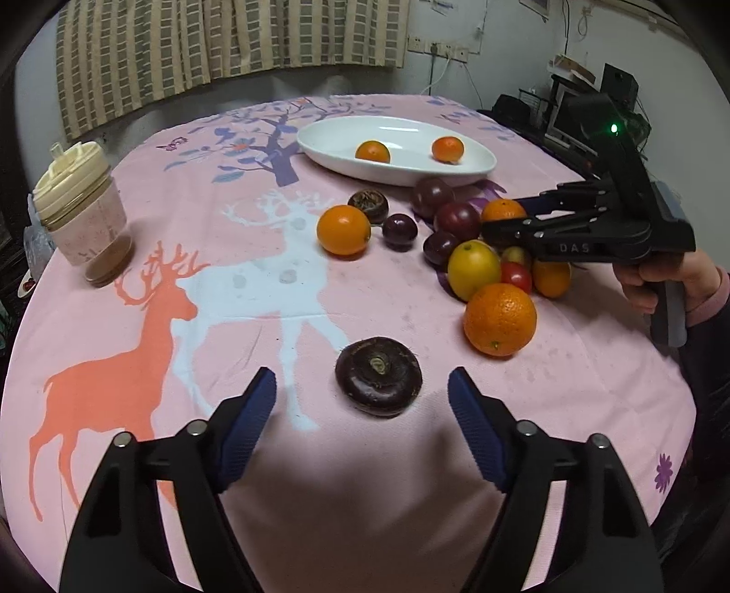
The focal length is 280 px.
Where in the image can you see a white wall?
(493, 54)

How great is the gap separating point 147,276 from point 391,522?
241 millimetres

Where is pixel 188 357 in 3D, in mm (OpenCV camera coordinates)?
(-103, 34, 142)

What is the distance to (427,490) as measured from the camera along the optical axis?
0.353 feet

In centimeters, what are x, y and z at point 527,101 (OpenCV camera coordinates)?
(93.0, -111.1, 105.9)

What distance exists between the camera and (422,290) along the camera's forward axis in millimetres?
189

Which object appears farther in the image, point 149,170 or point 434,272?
point 149,170

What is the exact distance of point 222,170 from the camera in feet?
1.005

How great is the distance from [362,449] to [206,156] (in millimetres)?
436

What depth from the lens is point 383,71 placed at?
3.044ft

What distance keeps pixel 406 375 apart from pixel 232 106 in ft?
3.979

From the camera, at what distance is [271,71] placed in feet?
2.598

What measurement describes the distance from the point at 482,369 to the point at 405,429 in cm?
6.0

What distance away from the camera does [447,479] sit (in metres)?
0.111

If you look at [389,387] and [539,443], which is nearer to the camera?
[539,443]

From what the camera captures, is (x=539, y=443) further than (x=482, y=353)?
No

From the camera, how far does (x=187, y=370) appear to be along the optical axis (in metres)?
0.137

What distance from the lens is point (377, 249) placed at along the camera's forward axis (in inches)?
8.44
